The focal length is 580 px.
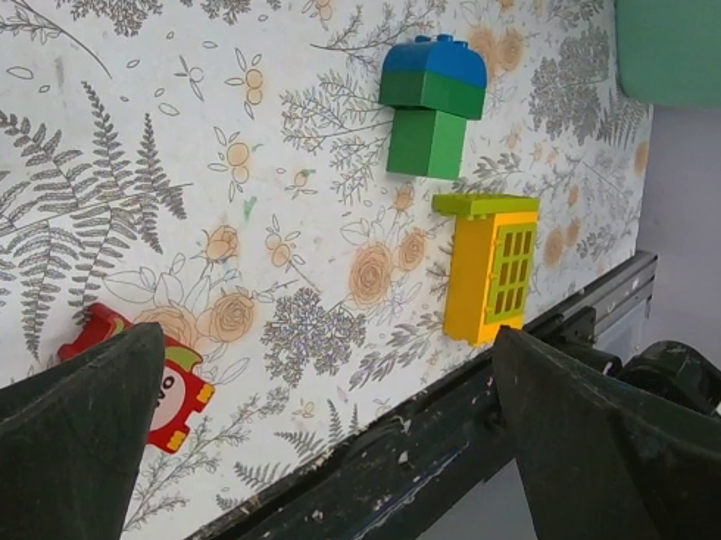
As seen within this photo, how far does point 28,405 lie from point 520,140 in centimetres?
43.9

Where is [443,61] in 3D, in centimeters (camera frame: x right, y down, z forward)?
(4.6, -11.7, 32.4)

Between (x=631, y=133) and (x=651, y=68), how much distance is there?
103 mm

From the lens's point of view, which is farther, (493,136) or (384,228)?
(493,136)

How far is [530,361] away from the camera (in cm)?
12.6

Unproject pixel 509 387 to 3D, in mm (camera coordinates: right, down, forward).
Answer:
(36, 28, 140)

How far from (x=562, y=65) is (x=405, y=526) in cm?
40.5

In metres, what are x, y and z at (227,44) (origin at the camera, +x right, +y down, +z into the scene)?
(-0.061, -0.103, 0.260)

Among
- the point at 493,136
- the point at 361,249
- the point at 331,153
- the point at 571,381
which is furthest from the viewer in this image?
the point at 493,136

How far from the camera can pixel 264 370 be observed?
31.9 cm

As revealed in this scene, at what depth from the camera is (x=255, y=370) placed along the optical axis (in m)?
0.314

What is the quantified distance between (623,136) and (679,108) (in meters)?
0.143

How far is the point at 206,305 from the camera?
28.1 cm

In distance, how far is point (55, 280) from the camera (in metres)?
0.226

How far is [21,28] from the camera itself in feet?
0.651

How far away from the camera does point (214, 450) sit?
304 millimetres

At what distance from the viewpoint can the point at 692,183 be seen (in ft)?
2.376

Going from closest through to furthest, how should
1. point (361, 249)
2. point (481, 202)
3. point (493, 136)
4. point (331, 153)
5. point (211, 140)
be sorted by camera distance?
point (211, 140) → point (331, 153) → point (361, 249) → point (481, 202) → point (493, 136)

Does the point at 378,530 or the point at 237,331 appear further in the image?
the point at 378,530

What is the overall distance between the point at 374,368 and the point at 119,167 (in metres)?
0.221

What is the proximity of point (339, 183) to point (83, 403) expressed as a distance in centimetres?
24.3

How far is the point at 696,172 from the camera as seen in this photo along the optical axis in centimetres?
71.6

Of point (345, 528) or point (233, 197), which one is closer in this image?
point (233, 197)
